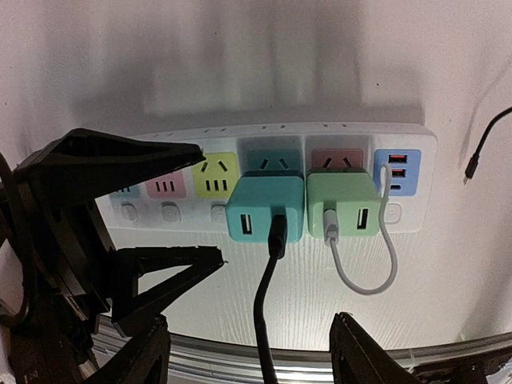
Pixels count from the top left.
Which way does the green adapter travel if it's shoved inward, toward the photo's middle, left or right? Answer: left
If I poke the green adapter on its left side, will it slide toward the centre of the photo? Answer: no
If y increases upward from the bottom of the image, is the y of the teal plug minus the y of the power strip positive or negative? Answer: negative
